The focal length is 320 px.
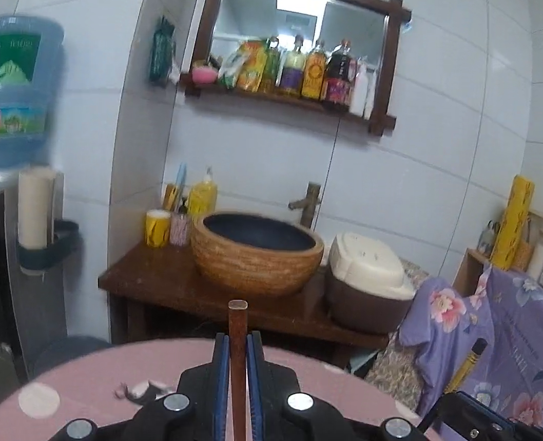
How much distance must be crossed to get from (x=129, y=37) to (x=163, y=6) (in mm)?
200

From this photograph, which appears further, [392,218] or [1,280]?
[392,218]

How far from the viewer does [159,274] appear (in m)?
0.826

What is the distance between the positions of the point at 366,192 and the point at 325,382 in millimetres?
774

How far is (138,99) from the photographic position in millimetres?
784

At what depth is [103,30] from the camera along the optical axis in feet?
2.071

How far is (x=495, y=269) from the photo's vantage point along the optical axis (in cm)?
96.2

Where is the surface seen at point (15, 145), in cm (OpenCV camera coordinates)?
(-58.6, -20.2, 54.2)

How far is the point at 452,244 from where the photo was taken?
1.185 meters

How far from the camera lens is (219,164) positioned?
3.681 ft

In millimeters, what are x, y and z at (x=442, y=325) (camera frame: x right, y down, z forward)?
(469, 264, 727)

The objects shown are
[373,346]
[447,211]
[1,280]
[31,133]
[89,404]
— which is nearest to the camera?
[89,404]

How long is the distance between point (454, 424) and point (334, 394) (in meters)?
0.437

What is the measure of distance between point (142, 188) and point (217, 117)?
14.57 inches

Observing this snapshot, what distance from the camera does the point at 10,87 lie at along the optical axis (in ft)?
1.553

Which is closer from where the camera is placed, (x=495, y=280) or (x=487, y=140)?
(x=495, y=280)

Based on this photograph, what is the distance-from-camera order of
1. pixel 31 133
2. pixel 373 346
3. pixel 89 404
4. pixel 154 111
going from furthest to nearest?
pixel 154 111
pixel 373 346
pixel 31 133
pixel 89 404

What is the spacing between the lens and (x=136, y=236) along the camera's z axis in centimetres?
96.7

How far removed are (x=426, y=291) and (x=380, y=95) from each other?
0.678 metres

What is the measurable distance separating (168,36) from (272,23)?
423 millimetres

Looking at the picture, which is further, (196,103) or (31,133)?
(196,103)

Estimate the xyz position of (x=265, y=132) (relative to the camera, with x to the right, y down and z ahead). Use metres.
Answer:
(-0.018, -0.314, 1.097)

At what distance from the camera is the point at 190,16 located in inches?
38.17
